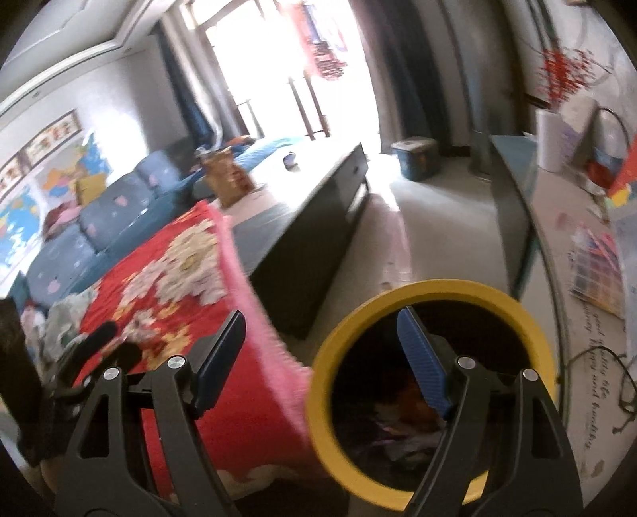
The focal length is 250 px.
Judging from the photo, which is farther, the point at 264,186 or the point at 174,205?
the point at 174,205

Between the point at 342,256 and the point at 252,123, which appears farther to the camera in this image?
the point at 252,123

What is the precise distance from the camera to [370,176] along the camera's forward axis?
72.45 inches

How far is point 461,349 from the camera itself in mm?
288

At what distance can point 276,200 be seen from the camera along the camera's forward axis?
0.93 m

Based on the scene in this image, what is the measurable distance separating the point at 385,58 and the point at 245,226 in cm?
155.0

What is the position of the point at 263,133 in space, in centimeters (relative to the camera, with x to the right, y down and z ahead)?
(-63.9, -138.3, 254.9)

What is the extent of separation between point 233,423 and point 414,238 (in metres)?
1.15

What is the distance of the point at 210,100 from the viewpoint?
2.19 metres

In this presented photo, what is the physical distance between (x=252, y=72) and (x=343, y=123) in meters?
1.18

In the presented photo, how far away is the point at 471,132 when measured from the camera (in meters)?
1.28

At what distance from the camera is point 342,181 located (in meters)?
1.13

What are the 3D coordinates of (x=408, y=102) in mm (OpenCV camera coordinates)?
(656, -1098, 1462)

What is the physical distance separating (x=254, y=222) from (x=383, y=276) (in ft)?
1.91

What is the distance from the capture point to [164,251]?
0.53 m

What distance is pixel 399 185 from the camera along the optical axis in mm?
1586

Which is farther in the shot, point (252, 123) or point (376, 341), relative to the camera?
point (252, 123)

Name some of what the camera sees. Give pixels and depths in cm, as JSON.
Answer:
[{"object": "yellow-rimmed bin", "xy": [372, 371], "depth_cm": 32.7}, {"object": "red blanket", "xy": [255, 338], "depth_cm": 26.4}]
